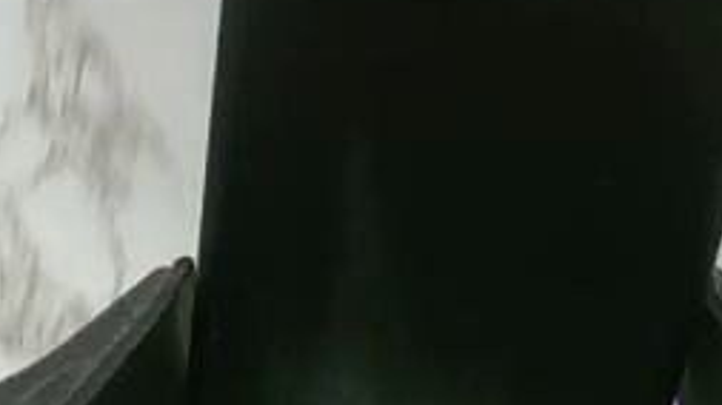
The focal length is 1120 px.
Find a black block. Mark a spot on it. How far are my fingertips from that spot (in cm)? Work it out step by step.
Where the fingertips would meet: at (437, 298), depth ≈ 14.9 cm
Black block: at (492, 75), depth ≈ 11.9 cm
Forward = object depth - fingertip depth = 11.9 - 14.9 = -3.0 cm
Right of the fingertips ≈ 0.6 cm
Down from the fingertips ≈ -2.8 cm
Total distance = sqrt(forward^2 + right^2 + down^2) = sqrt((-3.0)^2 + 0.6^2 + (-2.8)^2) = 4.1 cm
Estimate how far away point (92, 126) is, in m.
0.246
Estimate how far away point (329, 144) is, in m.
0.124
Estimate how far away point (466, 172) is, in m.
0.123
